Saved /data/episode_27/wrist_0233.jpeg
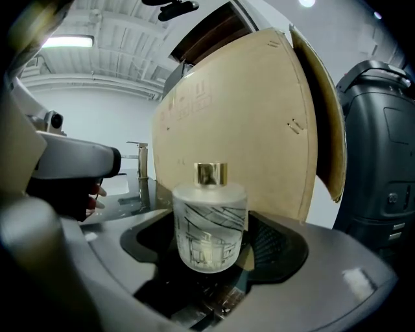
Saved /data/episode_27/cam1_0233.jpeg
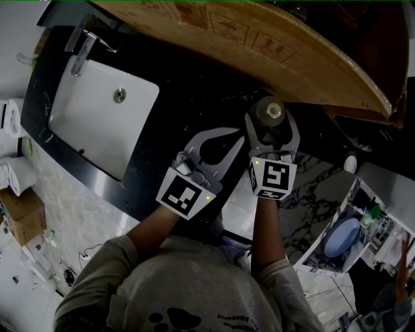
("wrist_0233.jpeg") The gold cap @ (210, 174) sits 7 centimeters from the camera.
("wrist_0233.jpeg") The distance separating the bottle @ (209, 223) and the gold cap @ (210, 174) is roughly 3 centimeters.
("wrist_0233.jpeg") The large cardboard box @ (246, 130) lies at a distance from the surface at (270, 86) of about 6 centimeters.
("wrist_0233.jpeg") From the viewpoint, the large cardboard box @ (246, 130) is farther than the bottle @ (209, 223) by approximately 7 centimeters.
